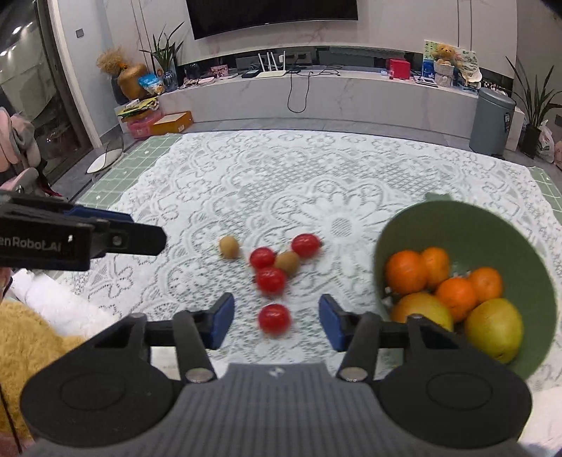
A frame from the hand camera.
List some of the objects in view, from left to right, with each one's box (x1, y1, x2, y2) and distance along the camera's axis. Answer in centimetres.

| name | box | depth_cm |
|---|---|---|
| brown vase | [118, 64, 149, 100] | 177.1 |
| red box | [127, 109, 163, 140] | 189.3 |
| green potted plant | [139, 22, 184, 92] | 165.8 |
| small brown fruit | [219, 236, 240, 259] | 31.6 |
| red tomato | [249, 247, 276, 270] | 29.5 |
| red tomato | [255, 267, 286, 295] | 26.9 |
| red tomato | [258, 304, 292, 336] | 23.9 |
| small brown fruit | [274, 251, 300, 276] | 28.7 |
| red tomato | [291, 234, 322, 258] | 29.7 |
| orange fruit | [385, 250, 428, 295] | 21.9 |
| red box | [388, 59, 411, 80] | 129.0 |
| orange fruit | [390, 292, 453, 331] | 18.6 |
| orange fruit | [421, 247, 450, 289] | 23.4 |
| orange fruit | [435, 277, 477, 323] | 20.2 |
| orange fruit | [468, 267, 503, 304] | 20.4 |

